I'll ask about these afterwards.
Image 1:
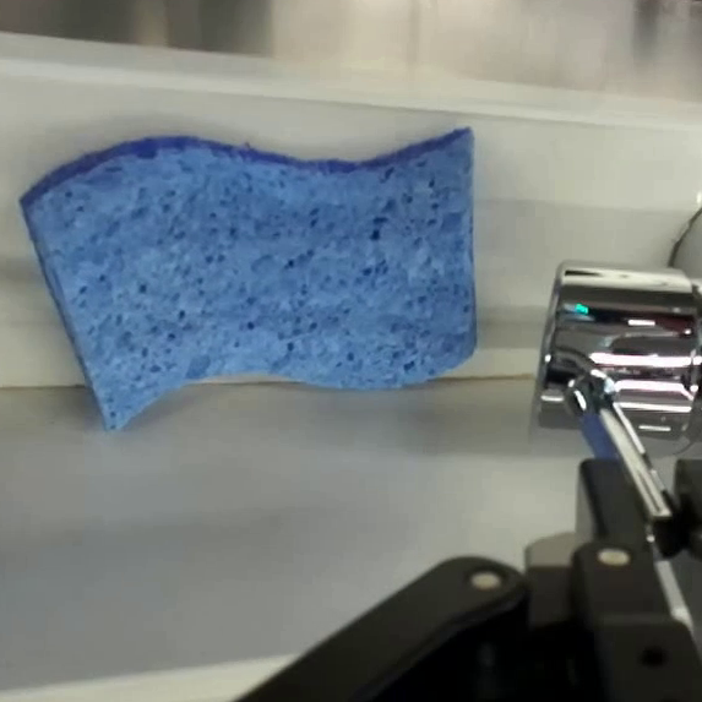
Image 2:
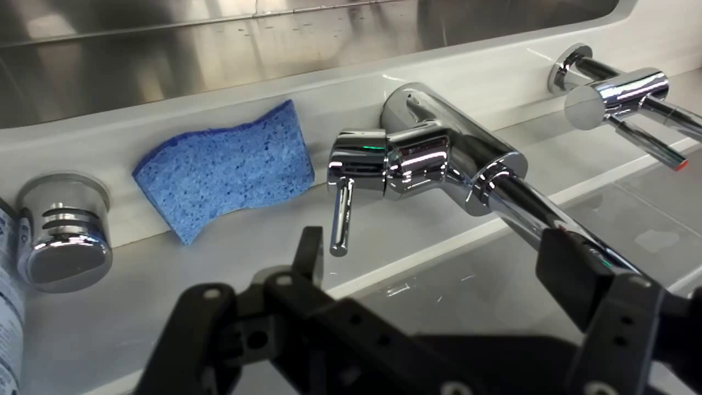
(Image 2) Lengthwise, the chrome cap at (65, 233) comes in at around 2.7 inches.
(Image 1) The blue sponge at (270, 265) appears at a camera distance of 9.1 inches.
